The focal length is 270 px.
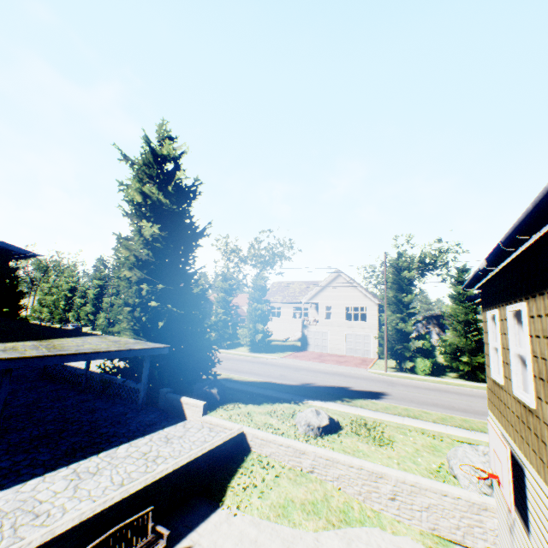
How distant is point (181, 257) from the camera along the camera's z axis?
1564 cm

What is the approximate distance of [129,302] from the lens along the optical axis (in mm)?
14547

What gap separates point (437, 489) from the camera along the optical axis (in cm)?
752

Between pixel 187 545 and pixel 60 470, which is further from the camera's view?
pixel 60 470

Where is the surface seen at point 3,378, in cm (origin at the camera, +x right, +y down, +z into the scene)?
(-867, 336, 879)

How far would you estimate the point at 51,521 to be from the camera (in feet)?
19.4

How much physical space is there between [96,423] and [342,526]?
9833 mm

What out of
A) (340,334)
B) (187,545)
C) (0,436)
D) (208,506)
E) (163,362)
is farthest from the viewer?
(340,334)

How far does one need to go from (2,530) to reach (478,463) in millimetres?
12590

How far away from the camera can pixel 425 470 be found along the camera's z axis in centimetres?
960

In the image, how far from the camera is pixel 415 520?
301 inches

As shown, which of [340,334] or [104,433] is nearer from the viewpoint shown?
[104,433]

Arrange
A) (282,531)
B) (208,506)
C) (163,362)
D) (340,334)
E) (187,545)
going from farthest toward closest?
(340,334) → (163,362) → (208,506) → (282,531) → (187,545)

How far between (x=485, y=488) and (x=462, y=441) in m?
3.48

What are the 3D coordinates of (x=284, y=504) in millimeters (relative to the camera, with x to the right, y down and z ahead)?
(316, 6823, 8102)

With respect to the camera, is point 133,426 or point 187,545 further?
point 133,426

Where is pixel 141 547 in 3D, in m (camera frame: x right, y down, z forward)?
(-3.18, 6.57, 6.58)

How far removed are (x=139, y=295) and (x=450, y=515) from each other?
48.5 feet

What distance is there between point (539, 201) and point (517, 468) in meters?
5.36

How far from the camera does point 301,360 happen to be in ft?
105

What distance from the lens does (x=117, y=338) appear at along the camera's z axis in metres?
12.9

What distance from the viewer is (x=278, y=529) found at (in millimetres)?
7387

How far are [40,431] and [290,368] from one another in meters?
19.2
